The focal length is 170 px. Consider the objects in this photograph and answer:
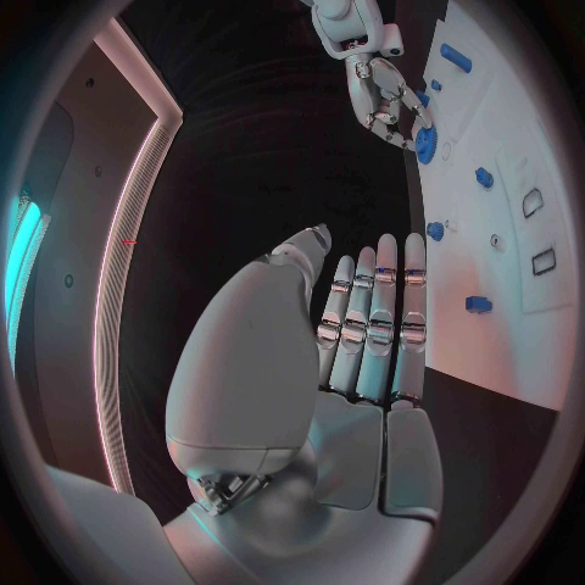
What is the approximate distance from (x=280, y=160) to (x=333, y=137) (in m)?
0.28

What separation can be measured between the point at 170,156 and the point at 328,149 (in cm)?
138.4

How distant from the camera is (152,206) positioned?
38.12 inches

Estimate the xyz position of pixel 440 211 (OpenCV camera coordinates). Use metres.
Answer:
(0.223, -0.101, 0.188)

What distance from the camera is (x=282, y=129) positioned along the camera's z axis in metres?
0.76

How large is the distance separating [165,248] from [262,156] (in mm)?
754

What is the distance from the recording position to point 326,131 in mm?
692

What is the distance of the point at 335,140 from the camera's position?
67.2cm

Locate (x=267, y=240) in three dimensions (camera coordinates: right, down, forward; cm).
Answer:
(-12.3, -18.0, 69.9)

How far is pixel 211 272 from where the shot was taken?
746 millimetres

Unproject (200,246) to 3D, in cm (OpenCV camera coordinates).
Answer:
(-50.5, -19.5, 78.6)

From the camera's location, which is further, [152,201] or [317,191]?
[152,201]

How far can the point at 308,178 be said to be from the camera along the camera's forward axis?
2.278ft

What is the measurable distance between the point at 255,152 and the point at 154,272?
874 millimetres

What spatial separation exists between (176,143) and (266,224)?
4.383ft

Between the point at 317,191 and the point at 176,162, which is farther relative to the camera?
the point at 176,162

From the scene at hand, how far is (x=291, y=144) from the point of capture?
0.73 meters

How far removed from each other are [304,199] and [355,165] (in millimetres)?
268

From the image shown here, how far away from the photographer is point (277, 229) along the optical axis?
27.39 inches

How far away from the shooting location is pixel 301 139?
2.380ft
